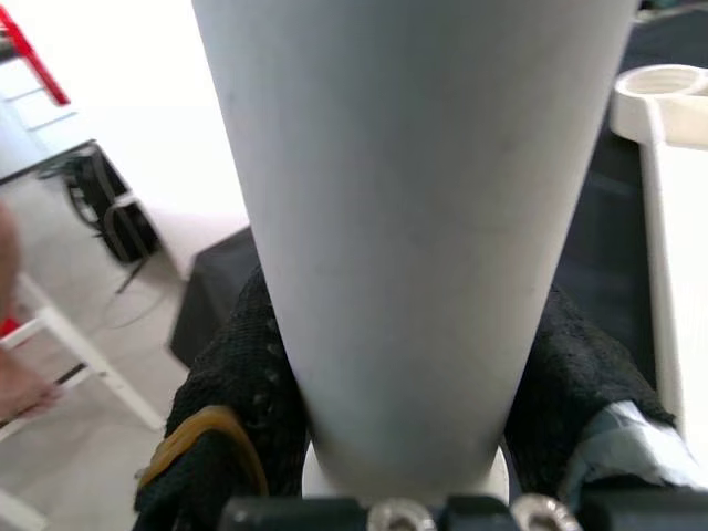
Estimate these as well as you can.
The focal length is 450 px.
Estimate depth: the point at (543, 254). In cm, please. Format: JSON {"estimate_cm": 5.8}
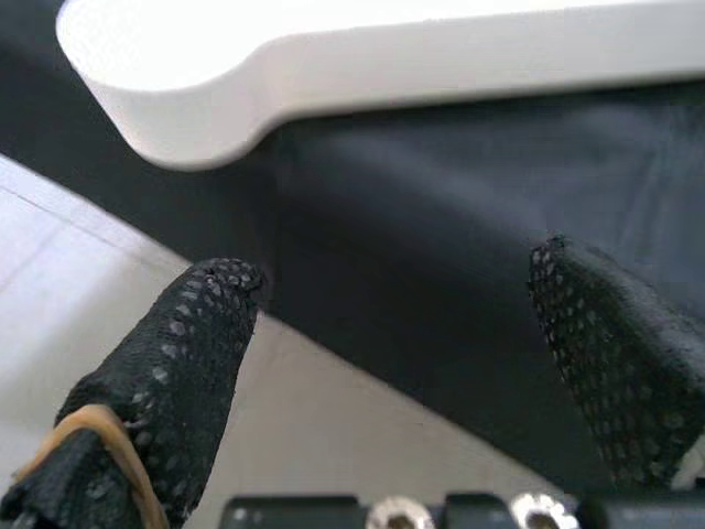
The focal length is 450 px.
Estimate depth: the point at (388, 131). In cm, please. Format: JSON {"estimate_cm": 15.6}
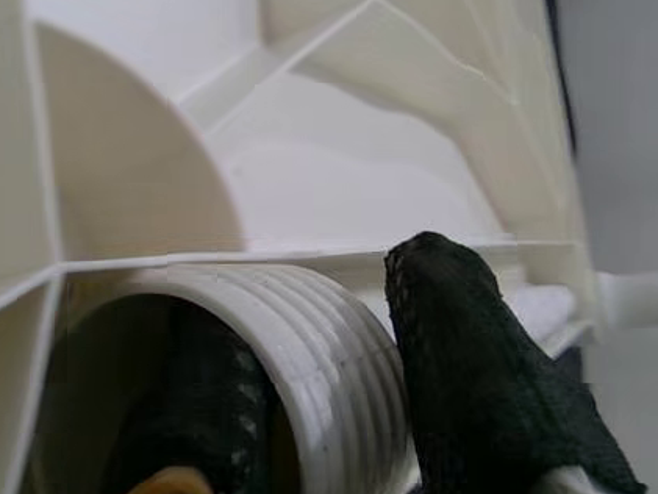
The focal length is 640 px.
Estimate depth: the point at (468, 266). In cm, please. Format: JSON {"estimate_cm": 8.3}
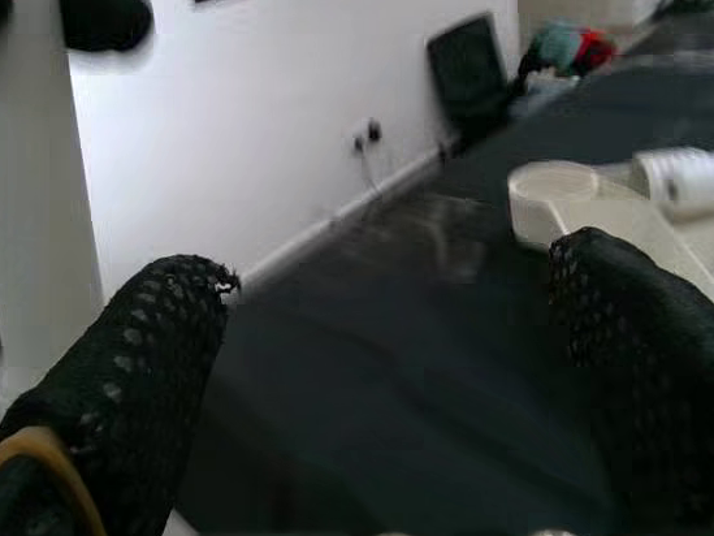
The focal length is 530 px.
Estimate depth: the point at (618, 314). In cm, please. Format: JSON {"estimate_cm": 7.8}
